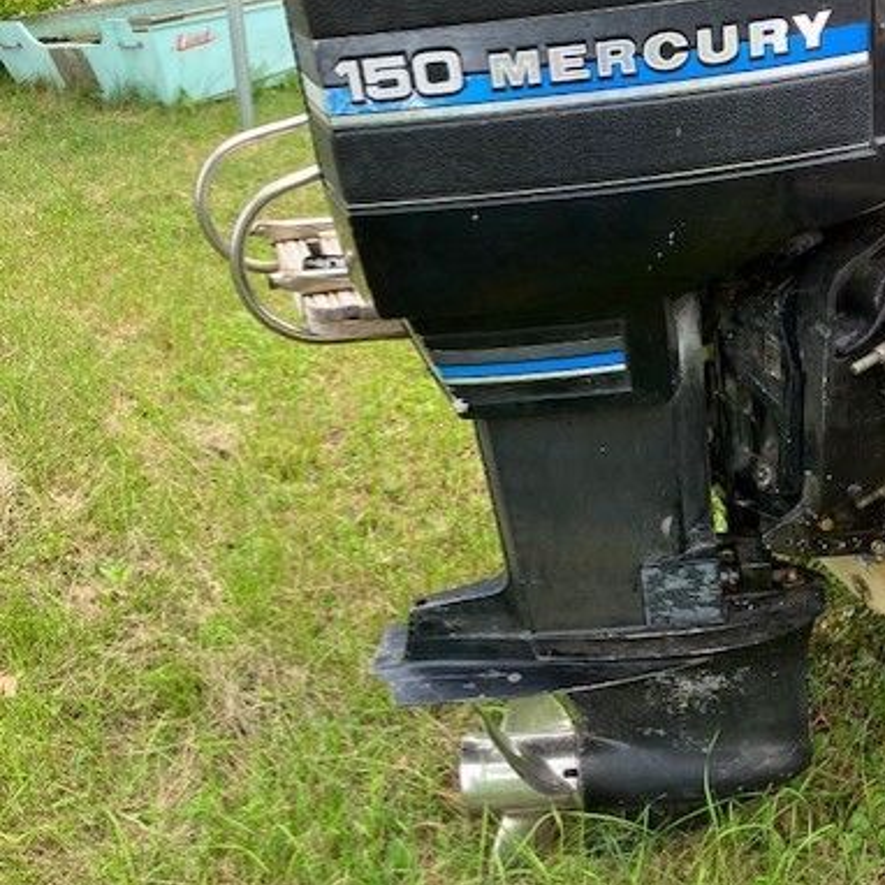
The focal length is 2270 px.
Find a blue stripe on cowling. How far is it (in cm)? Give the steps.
Pixel: (594, 82)
Endpoints: (330, 114), (867, 45)
Size in the image = sqrt((867 - 330)**2 + (114 - 45)**2) = 541 px
Physical size ~ 47.6 cm
Depth = focal length * physical size / size in the image = 2270 * 47.6 / 541 = 199.7 cm
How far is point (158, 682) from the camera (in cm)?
282.2
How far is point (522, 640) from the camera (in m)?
2.347
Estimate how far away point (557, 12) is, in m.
1.965
